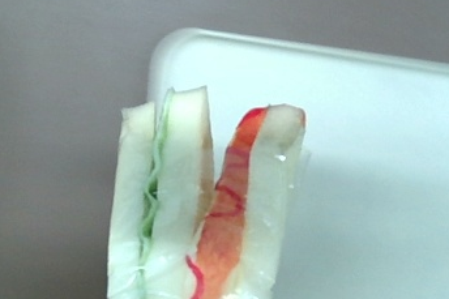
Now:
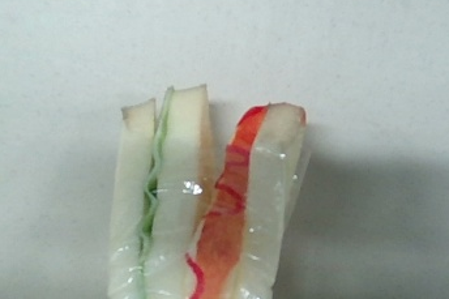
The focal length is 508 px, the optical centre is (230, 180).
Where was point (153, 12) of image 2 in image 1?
[328, 92]
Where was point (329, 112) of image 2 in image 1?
[396, 136]
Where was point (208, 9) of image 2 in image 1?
[350, 92]
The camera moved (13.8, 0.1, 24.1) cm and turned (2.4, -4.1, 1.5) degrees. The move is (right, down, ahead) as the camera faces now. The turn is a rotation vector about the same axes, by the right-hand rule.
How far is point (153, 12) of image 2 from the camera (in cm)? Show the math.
Match in image 1: (328, 92)
Lens distortion: small
Corrected for the turn = (328, 92) rotated by (-2.4, 4.1, -1.5) degrees = (363, 109)
Shift in x = 363 - 153 = 210 px
Pixels from centre = 363 - 230 = 133 px
Depth = (focal length * move right - pixels from centre * move ahead) / shift = (508 * 13.8 - 133 * 24.1) / 210 = (7010.4 - 3205.3) / 210 = 3805.1 / 210 = 18.1 cm
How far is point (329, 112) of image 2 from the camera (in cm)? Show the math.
Match in image 1: (396, 136)
Lens distortion: small
Corrected for the turn = (396, 136) rotated by (-2.4, 4.1, -1.5) degrees = (436, 152)
Shift in x = 436 - 329 = 107 px
Pixels from centre = 436 - 230 = 206 px
Depth = (focal length * move right - pixels from centre * move ahead) / shift = (508 * 13.8 - 206 * 24.1) / 107 = (7010.4 - 4964.6) / 107 = 2045.8 / 107 = 19.1 cm
